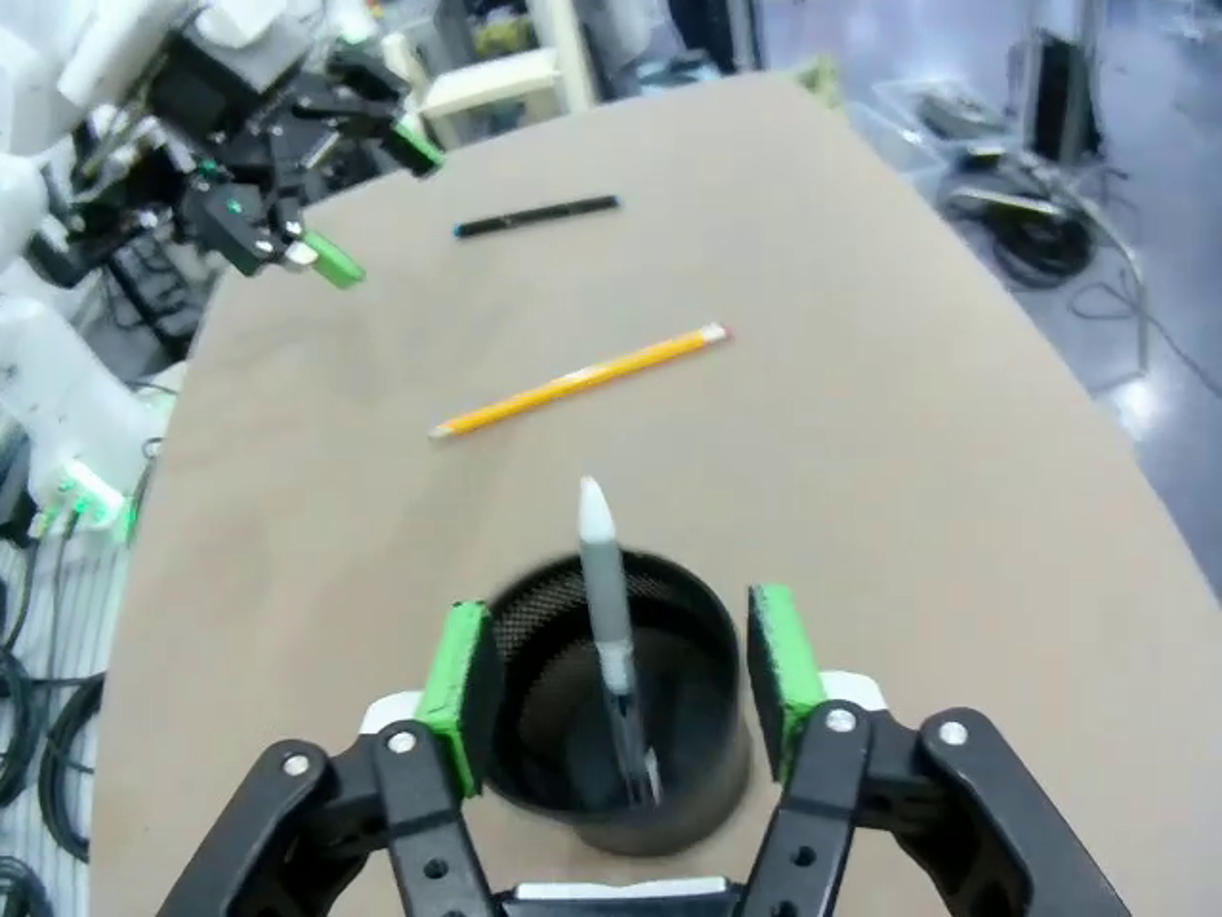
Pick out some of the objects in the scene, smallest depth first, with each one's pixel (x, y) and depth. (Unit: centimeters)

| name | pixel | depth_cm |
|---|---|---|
| black mesh pen holder | [552, 753] | 23.6 |
| yellow pencil | [577, 381] | 38.6 |
| black pen | [466, 230] | 51.3 |

